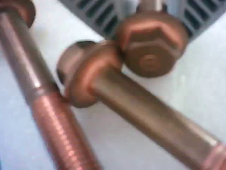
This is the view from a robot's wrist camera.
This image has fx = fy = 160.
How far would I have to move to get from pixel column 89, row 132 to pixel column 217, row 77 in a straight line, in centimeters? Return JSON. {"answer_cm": 12.0}
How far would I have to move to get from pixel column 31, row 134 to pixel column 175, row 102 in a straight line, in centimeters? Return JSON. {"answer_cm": 13.7}
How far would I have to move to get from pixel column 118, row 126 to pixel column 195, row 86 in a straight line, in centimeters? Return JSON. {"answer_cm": 7.5}
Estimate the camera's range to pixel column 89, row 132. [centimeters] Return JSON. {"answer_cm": 15.5}
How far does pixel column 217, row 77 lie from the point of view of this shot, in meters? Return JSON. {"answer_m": 0.124}
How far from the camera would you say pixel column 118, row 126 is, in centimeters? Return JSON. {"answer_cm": 15.1}
